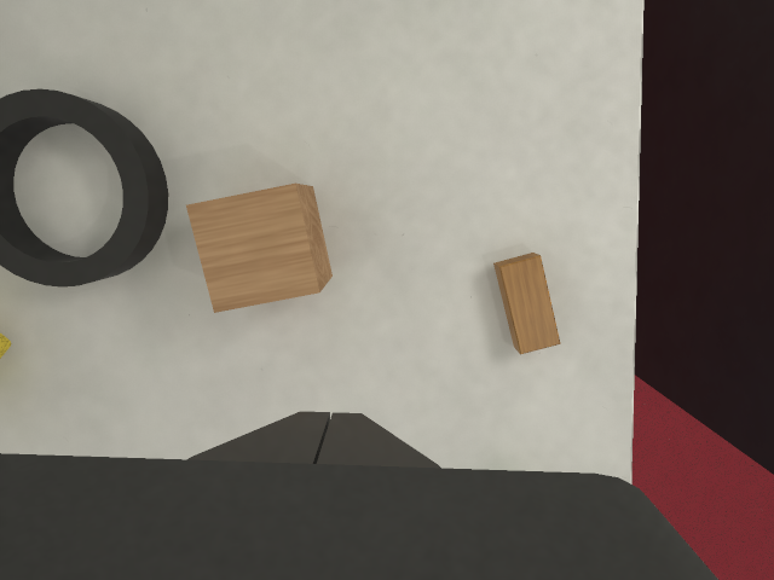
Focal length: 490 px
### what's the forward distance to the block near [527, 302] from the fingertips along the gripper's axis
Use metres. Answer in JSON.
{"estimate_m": 0.159}

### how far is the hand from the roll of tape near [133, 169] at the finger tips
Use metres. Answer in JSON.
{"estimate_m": 0.207}

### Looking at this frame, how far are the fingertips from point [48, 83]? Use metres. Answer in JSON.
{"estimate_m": 0.276}

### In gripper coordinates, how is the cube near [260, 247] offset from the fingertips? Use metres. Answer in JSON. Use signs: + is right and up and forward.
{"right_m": -0.046, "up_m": 0.027, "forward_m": 0.126}

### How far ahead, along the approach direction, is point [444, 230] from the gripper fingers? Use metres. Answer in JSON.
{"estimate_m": 0.177}

